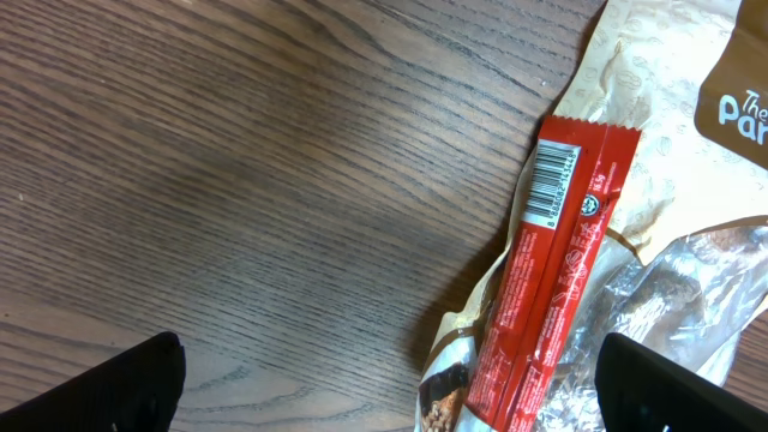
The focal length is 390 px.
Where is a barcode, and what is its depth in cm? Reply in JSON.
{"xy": [556, 155], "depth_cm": 14.8}
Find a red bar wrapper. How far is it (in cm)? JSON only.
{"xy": [585, 151], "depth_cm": 14.4}
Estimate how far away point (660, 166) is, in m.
0.140
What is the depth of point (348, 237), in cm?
16.5
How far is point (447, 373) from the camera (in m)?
0.168
